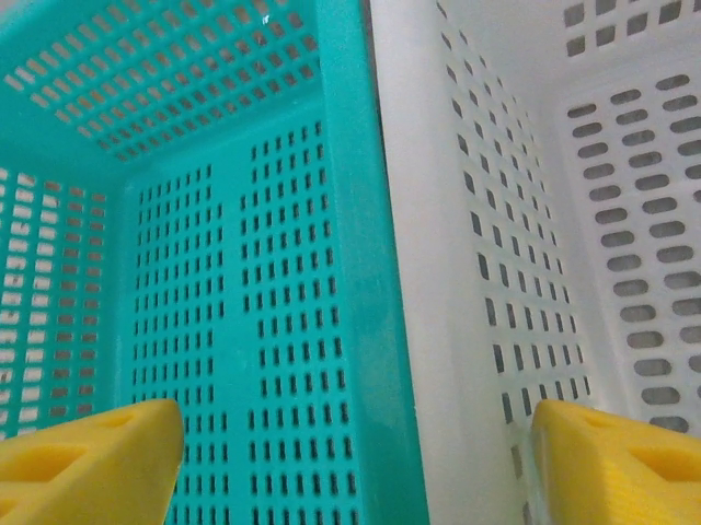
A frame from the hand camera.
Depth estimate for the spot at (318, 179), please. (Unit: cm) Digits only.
23.4
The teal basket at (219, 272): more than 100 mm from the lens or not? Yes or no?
Yes
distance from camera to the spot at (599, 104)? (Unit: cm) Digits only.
18.0
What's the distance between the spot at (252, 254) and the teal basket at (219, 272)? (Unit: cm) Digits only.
2.5
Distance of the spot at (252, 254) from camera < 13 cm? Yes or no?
No
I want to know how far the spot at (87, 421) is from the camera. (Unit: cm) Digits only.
7.9
